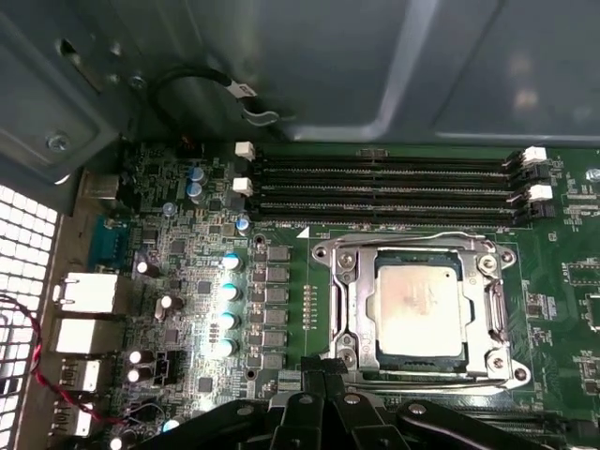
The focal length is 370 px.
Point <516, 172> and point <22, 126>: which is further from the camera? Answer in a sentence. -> Point <516, 172> is the farther one.
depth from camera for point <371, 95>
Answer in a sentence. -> It's about 175 millimeters away.
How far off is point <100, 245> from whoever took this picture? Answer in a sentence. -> I'd say 185 millimeters.
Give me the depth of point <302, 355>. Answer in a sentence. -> It's about 178 millimeters away.
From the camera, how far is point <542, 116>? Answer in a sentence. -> It's about 181 millimeters away.
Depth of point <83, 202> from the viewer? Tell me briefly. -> 176 millimeters.
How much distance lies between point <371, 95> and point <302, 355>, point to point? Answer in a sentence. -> I get 129 millimeters.
